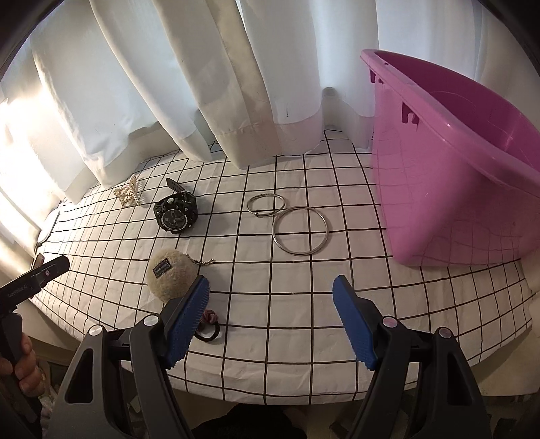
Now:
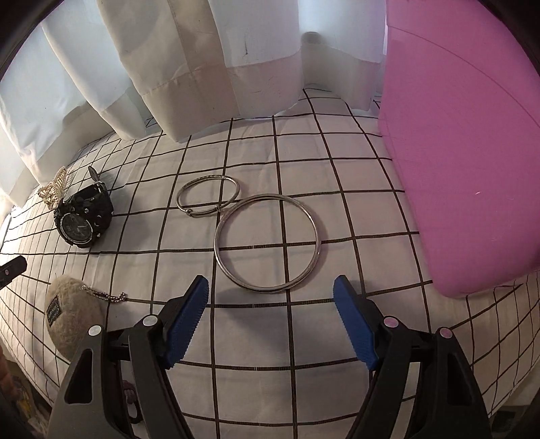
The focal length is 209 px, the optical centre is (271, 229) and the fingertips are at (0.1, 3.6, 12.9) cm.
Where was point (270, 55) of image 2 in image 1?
[302, 117]
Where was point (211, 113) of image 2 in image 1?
[263, 152]
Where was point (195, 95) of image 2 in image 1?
[254, 140]
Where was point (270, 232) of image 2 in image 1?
[302, 226]
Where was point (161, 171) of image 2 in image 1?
[232, 188]
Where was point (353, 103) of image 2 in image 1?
[357, 143]
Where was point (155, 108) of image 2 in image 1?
[226, 145]
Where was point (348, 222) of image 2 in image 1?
[344, 223]
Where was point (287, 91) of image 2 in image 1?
[312, 137]
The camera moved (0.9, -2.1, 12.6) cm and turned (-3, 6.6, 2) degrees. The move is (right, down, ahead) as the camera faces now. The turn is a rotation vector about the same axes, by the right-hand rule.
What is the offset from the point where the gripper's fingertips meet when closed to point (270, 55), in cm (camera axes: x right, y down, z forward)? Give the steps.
In image 1: (302, 117)
Lens distortion: too large to triangulate
Depth ≈ 14.6 cm
Right of the camera ≈ -0.1 cm
Down from the camera ≈ -16.5 cm
From the fingertips = (right, down, depth) - fingertips = (-0.1, -16.5, 14.6) - (0.1, 3.6, 12.9) = (-0.2, -20.1, 1.7) cm
Would closing now pinch that exact spot? no
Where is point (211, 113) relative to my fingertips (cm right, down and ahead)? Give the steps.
In image 1: (263, 152)
Lens distortion: too large to triangulate
Depth ≈ 18.9 cm
Right of the camera ≈ -6.4 cm
Down from the camera ≈ -12.2 cm
From the fingertips = (right, down, depth) - fingertips = (-6.4, -12.2, 18.9) - (0.1, 3.6, 12.9) = (-6.5, -15.8, 6.0) cm
Would closing now pinch that exact spot? no
